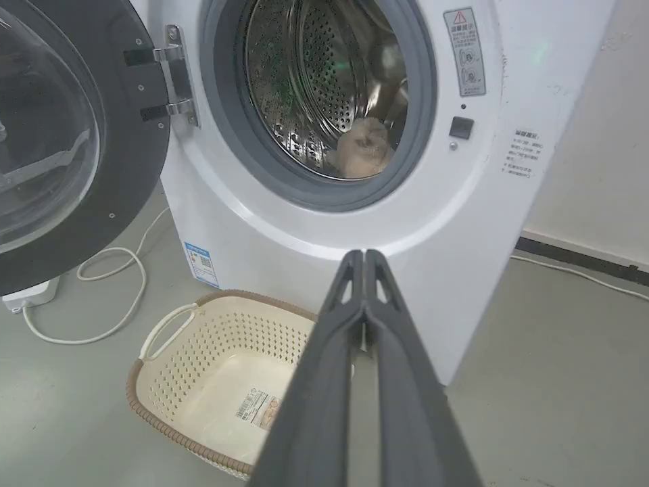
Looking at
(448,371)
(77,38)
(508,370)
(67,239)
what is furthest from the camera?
(508,370)

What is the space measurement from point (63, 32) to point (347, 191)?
0.38 m

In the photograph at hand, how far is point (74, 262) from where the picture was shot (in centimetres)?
50.9

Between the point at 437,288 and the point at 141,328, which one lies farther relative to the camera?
the point at 141,328

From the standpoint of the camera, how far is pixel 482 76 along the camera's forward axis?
31.6 cm

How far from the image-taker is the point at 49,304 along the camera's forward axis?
0.81m

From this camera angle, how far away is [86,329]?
74.5 cm

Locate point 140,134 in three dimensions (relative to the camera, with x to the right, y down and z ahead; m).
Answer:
(-0.263, -0.156, 0.493)

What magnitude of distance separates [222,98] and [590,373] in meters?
0.86

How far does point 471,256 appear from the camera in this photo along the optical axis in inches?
16.27

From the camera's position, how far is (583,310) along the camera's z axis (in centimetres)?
75.5

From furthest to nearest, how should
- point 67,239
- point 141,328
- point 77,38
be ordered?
point 141,328 > point 67,239 > point 77,38

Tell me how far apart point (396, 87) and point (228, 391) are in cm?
71.0

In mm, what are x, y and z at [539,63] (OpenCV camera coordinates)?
(191, -162, 273)

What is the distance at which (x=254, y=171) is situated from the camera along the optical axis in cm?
55.1

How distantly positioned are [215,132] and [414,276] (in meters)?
0.39

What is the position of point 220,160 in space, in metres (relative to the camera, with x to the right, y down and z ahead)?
(-0.174, -0.139, 0.573)

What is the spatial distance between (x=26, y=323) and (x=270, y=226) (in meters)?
0.62

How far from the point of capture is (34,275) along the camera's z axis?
0.48 meters

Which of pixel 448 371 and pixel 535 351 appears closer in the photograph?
pixel 448 371

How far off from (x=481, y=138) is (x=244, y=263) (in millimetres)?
487

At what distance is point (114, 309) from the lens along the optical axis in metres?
0.79

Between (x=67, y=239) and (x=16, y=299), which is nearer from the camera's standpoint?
(x=67, y=239)
